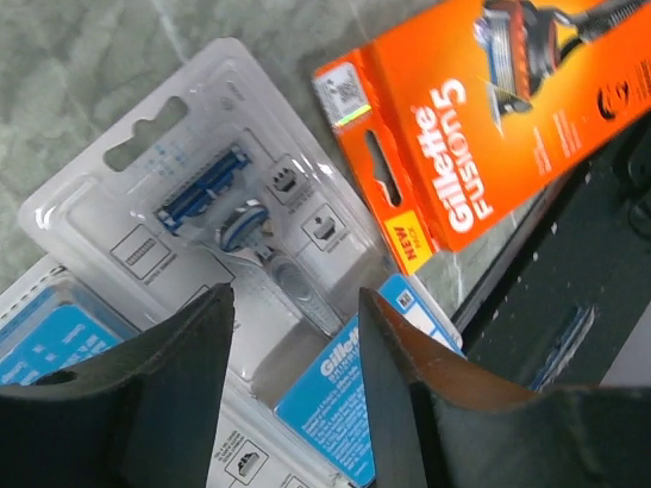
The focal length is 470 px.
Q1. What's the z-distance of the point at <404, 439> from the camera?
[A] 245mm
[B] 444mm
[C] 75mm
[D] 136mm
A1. C

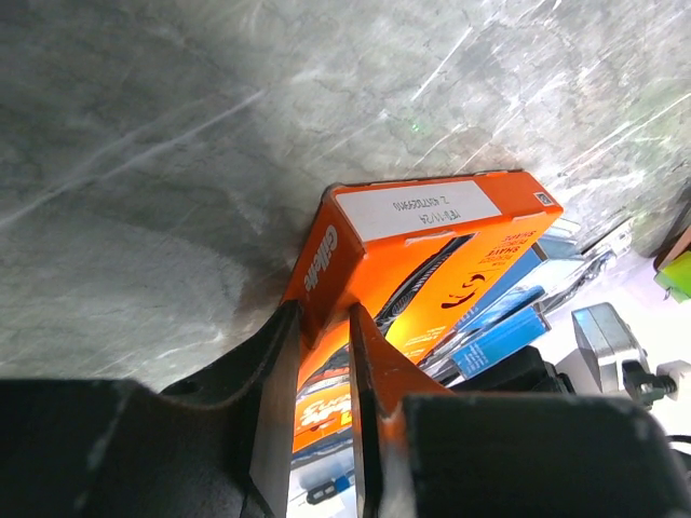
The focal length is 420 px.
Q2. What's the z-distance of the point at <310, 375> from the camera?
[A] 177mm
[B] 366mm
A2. A

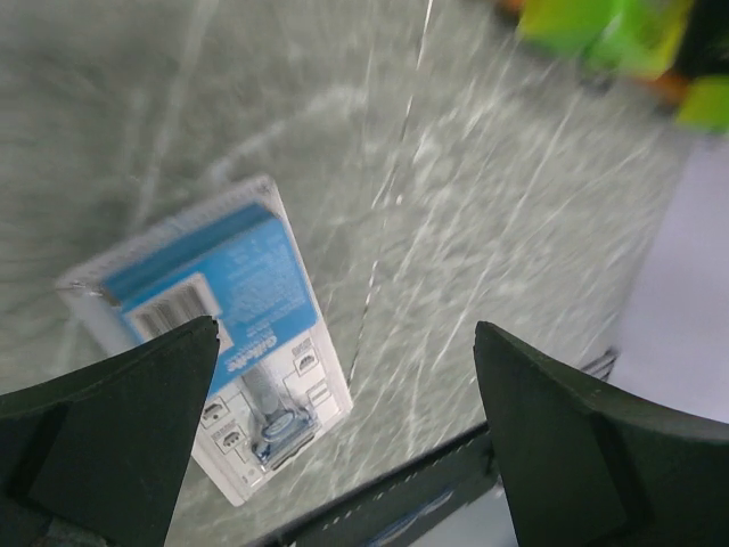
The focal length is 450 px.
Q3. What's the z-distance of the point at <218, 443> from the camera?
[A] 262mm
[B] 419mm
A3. A

